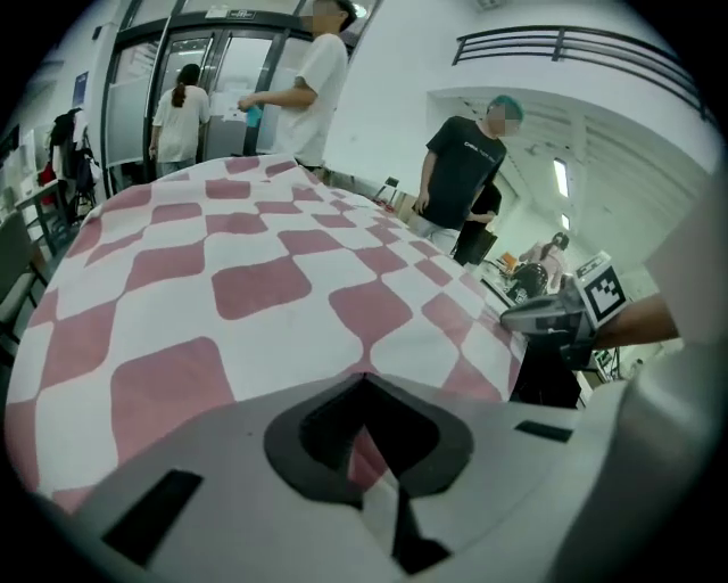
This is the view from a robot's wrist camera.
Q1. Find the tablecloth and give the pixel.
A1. (250, 274)

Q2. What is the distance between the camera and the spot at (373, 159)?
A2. 226.4 centimetres.

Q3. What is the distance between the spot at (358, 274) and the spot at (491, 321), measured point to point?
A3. 23.3 centimetres.

